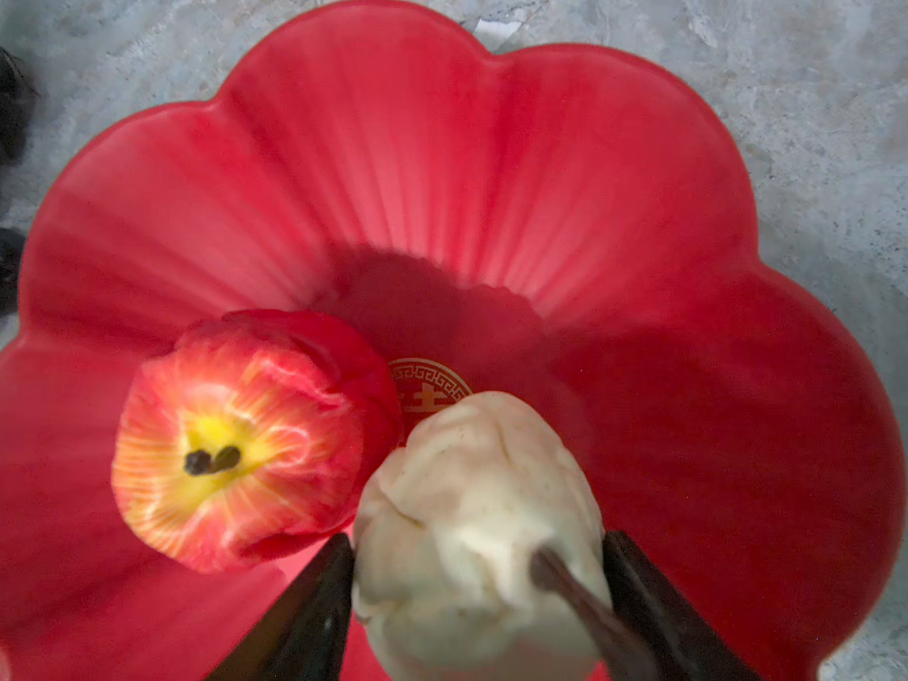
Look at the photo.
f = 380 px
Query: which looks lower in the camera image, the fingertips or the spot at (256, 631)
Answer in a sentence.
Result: The spot at (256, 631) is lower in the camera image.
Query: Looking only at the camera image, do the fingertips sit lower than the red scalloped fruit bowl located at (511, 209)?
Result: Yes.
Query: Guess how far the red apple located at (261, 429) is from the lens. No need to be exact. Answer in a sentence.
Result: Seen from the camera, the red apple located at (261, 429) lies at a depth of 9 centimeters.
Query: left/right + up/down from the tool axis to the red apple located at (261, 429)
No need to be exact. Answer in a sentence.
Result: Before approaching the red apple located at (261, 429), the arm must first move 5 centimeters to the left and 3 centimeters up.
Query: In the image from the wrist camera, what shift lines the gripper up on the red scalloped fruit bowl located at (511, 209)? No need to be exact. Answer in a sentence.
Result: To aim the arm at the red scalloped fruit bowl located at (511, 209), jog it 1 centimeter to the right and 6 centimeters up.
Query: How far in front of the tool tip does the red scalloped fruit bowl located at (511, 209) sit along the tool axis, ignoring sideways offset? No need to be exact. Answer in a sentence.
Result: Depth-wise, along the approach, the red scalloped fruit bowl located at (511, 209) lies in front of the fingers by 8 centimeters.
